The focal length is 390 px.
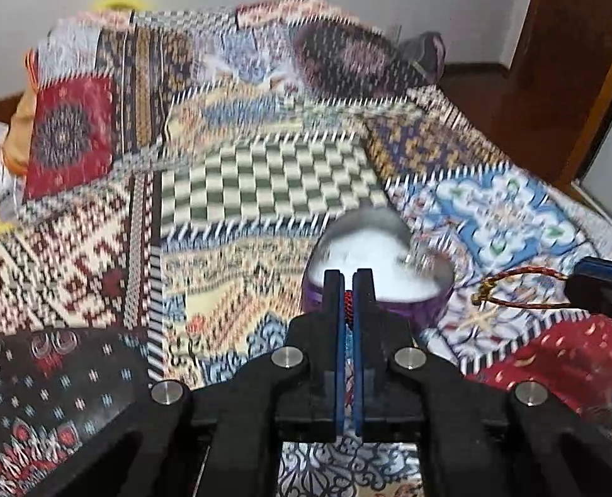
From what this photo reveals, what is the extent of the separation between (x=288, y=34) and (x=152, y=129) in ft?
1.208

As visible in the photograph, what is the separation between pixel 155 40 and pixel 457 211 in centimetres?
60.2

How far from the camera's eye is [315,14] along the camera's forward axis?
72.3cm

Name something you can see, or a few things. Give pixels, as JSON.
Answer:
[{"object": "heart-shaped tin", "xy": [381, 274]}]

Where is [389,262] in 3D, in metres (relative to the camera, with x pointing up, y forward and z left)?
(-0.010, 0.266, -0.058)

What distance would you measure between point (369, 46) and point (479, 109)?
1.284 metres

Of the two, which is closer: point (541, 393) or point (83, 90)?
point (541, 393)

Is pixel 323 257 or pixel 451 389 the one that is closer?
pixel 451 389

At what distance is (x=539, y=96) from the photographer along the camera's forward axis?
1.722m

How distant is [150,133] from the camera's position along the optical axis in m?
0.534

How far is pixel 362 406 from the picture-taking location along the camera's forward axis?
0.074 m

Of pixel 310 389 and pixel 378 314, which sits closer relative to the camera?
pixel 310 389

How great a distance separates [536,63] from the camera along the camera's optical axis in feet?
5.457

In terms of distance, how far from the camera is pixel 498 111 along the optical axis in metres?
1.723

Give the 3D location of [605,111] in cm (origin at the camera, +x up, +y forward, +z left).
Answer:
(40.6, 90.5, -95.5)

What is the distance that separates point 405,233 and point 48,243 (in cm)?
29.7

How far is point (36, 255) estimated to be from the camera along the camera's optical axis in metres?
0.273

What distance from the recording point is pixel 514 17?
5.557ft
